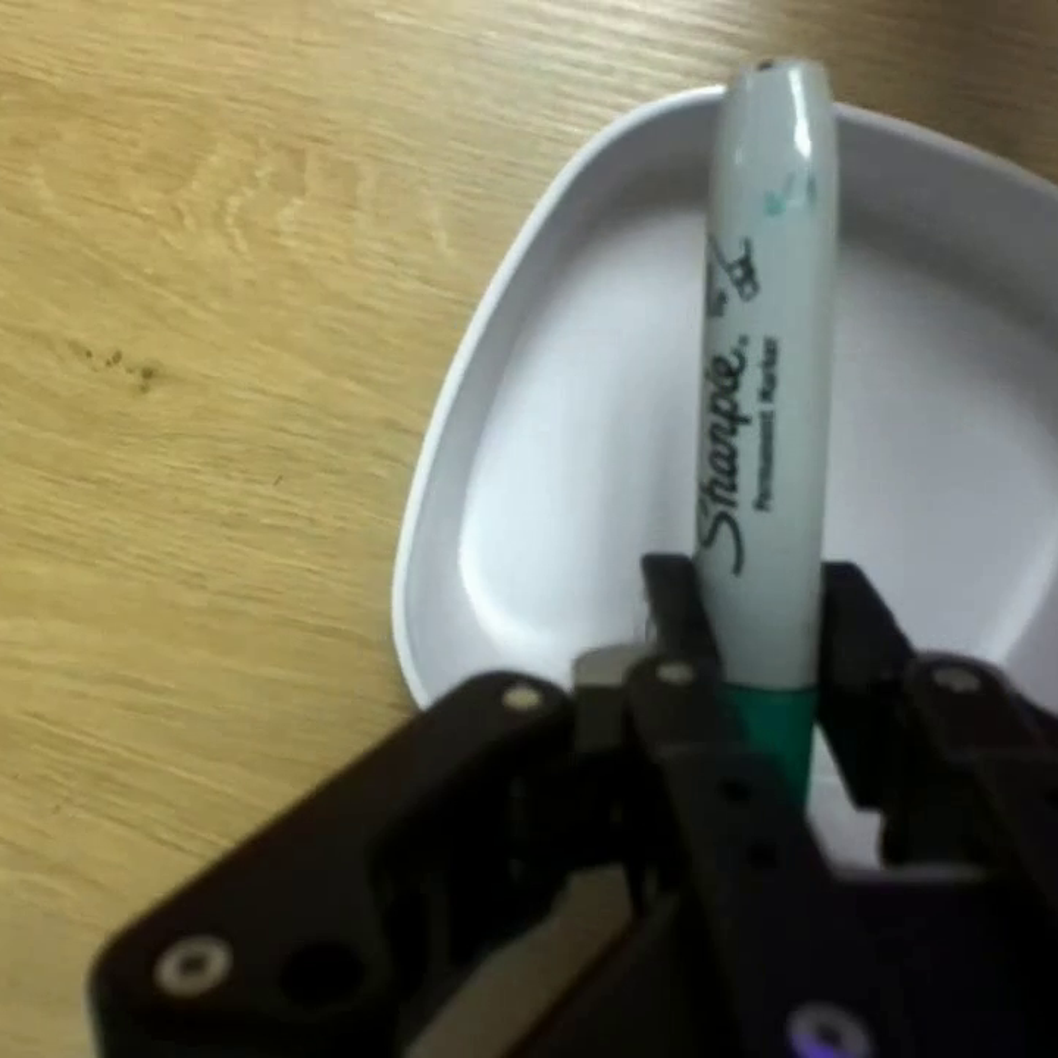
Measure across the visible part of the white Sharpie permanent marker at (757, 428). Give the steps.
Physical span ≈ 1.8 cm
Endpoints: (698, 426), (829, 431)
Span in the image = √((829 - 698)² + (431 - 426)²) = 131 px
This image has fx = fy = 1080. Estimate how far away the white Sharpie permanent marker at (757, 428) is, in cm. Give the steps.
Distance = focal length × physical span / span in the image = 1080 × 1.8 / 131 = 14.8 cm
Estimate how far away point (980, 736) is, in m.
0.12
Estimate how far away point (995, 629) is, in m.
0.31
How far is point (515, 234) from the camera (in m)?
0.30
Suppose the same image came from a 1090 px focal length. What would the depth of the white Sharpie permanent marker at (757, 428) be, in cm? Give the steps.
Distance = focal length × physical span / span in the image = 1090 × 1.8 / 131 = 15.0 cm
